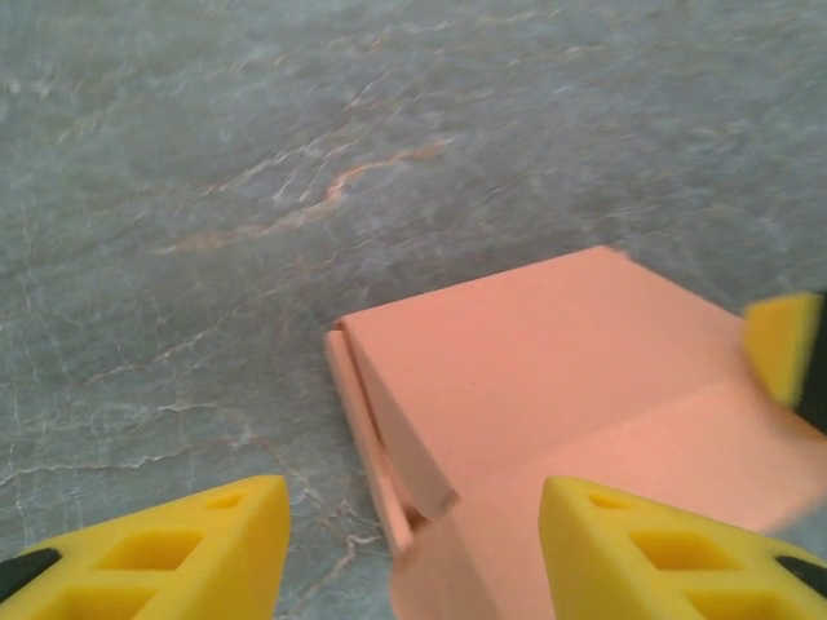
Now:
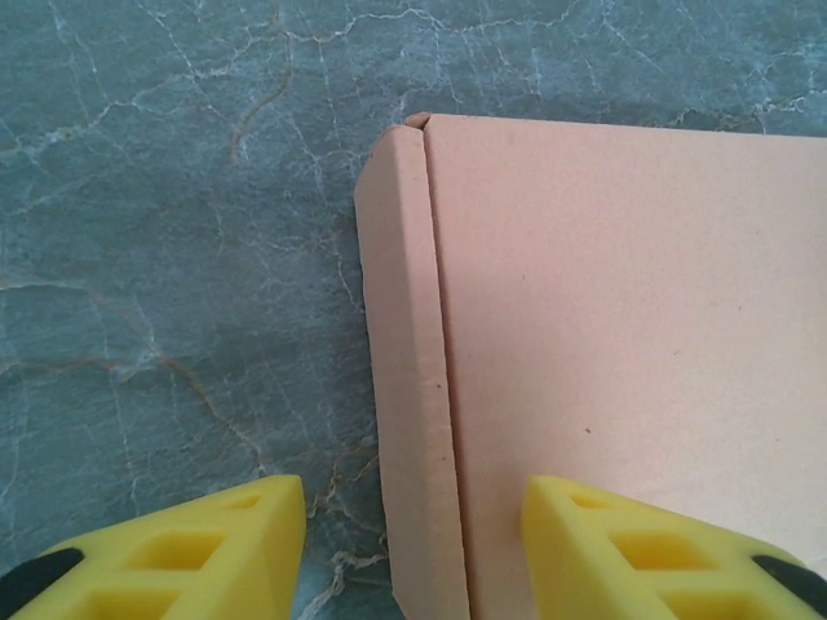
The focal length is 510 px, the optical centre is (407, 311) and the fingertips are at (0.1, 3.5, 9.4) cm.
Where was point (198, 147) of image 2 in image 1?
[264, 330]
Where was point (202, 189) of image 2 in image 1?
[266, 351]
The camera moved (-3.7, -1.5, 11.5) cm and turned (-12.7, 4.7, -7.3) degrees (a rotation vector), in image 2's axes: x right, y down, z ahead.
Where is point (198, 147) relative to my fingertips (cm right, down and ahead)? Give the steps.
Same point in image 1: (264, 330)
Lens distortion: small
Without the rotation = (264, 330) rotated by (12.7, -4.7, 7.3) degrees = (220, 193)
Disparity in y = 193 - 147 = 46 px
Pixels from centre = 193 - 311 = -118 px
Depth = (focal length * move down - pixels from centre * move ahead) / disparity = (510 * (-1.5) - (-118) * 11.5) / 46 = (-765 - (-1357)) / 46 = 592 / 46 = 12.9 cm
Right of the camera = (x - centre x) * depth / focal length = (198 - 407) * 12.9 / 510 = -5.3 cm
Down from the camera = (y - centre y) * depth / focal length = (147 - 311) * 12.9 / 510 = -4.1 cm
From the fingertips = (right, down, depth) - fingertips = (-5.3, -4.1, 12.9) - (0.1, 3.5, 9.4) = (-5.4, -7.6, 3.5) cm
Between the fingers? no
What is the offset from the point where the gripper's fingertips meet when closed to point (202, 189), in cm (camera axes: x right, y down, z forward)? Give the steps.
Same point in image 1: (266, 351)
Lens distortion: small, but the shift is too small to rely on once the turn is undone
Depth ~ 12.1 cm
Right of the camera = (x - centre x) * depth / focal length = (202 - 407) * 12.1 / 510 = -4.9 cm
Down from the camera = (y - centre y) * depth / focal length = (189 - 311) * 12.1 / 510 = -2.9 cm
From the fingertips = (right, down, depth) - fingertips = (-4.9, -2.9, 12.1) - (0.1, 3.5, 9.4) = (-5.0, -6.4, 2.7) cm
Between the fingers? no
